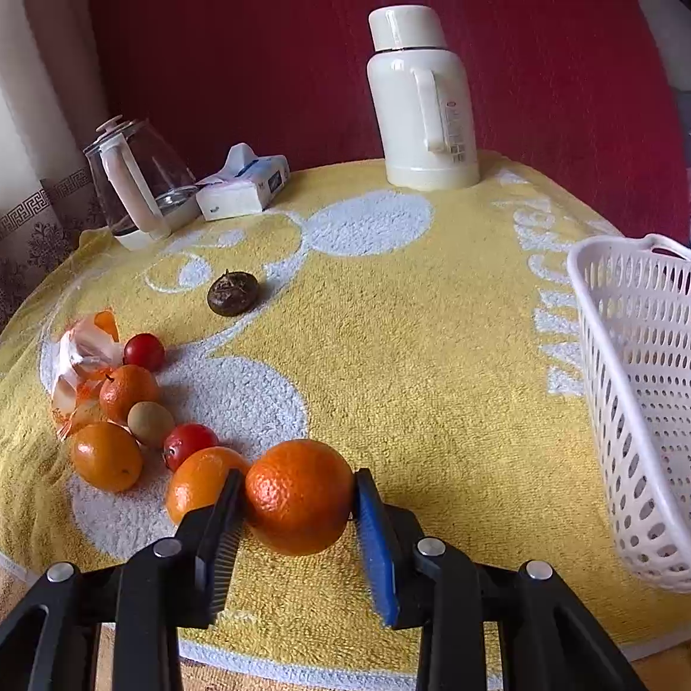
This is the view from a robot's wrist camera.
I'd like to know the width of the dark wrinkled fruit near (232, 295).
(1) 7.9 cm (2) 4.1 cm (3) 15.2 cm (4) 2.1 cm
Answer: 2
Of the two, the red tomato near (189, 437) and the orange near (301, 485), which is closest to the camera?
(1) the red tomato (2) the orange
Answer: 2
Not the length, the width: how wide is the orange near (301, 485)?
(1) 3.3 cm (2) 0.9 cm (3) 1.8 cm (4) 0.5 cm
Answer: 1
